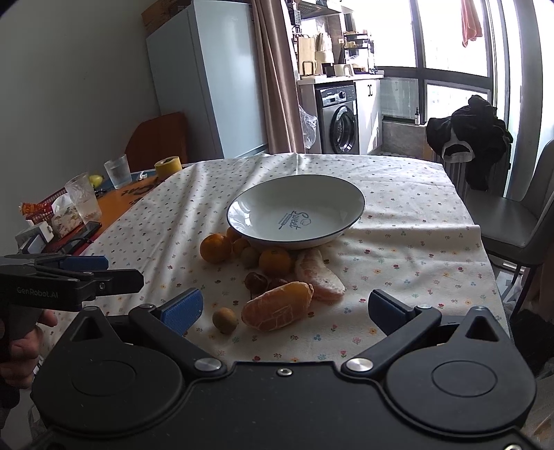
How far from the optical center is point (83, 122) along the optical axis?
3.254ft

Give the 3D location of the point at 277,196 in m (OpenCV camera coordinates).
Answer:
(-0.012, -0.056, 0.455)

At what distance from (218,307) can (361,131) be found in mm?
2358

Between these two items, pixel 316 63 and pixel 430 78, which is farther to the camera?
pixel 430 78

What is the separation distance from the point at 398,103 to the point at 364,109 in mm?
700

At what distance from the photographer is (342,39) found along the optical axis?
7.557 feet

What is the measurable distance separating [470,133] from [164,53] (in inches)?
62.83

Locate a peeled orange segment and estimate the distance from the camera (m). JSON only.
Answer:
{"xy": [277, 306], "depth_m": 0.245}

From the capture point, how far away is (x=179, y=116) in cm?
118.7

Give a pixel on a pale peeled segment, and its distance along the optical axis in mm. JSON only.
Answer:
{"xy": [318, 273], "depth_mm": 285}

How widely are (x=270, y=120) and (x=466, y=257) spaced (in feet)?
4.232

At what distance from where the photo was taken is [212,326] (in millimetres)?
259

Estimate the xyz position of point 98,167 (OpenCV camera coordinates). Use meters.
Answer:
(-1.044, -0.344, 1.154)

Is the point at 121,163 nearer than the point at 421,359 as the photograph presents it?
No

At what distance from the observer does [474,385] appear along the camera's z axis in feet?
0.127

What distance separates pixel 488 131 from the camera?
0.837 metres

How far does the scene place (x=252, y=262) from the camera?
0.327 meters

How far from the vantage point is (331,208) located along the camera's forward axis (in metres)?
0.411

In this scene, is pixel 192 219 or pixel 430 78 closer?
pixel 192 219
